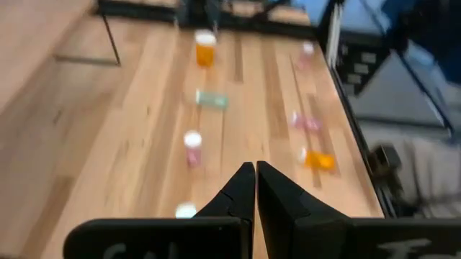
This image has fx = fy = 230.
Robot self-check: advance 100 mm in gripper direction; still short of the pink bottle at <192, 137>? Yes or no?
yes

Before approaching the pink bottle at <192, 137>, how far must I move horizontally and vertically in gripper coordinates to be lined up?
left by 73 mm / down by 76 mm

